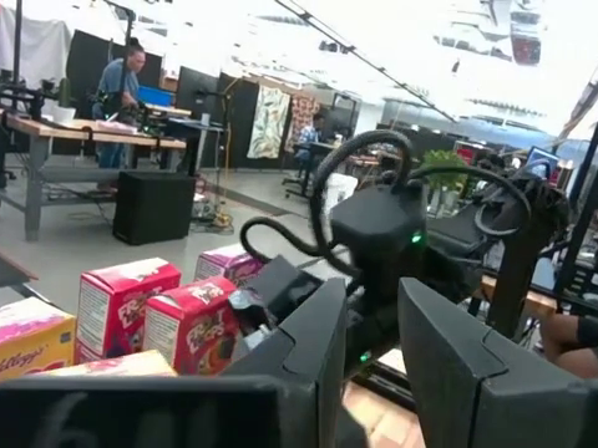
<question>Is the spot at x=398, y=209 out past 12 centimetres from the camera?</question>
<answer>Yes</answer>
<question>Determine the additional camera distance of the spot at x=209, y=55 over the yellow box located at x=1, y=362. Report lengths in cm. Tell me briefly.</question>
<answer>About 487 centimetres.</answer>
<question>Order the spot at x=415, y=111 and the spot at x=547, y=204 by distance to the camera: which is closest? Tell me briefly.</question>
<answer>The spot at x=547, y=204 is nearer the lens.</answer>
<question>At what distance from the camera does the pink box located at x=228, y=264 appear, in cm? Tell me briefly.</question>
<answer>The camera is 44 centimetres from the pink box located at x=228, y=264.</answer>
<question>please estimate depth for the spot at x=442, y=137
Report lengths in cm. Tell me briefly.</question>
<answer>Close to 509 centimetres.</answer>
<question>Camera distance of the spot at x=454, y=44, in cm? Tell me briefly.</question>
<answer>478 centimetres from the camera.</answer>
<question>What's the range from the camera to the spot at x=427, y=367, in cm? Tell me briefly.</question>
<answer>Roughly 8 centimetres from the viewpoint.</answer>
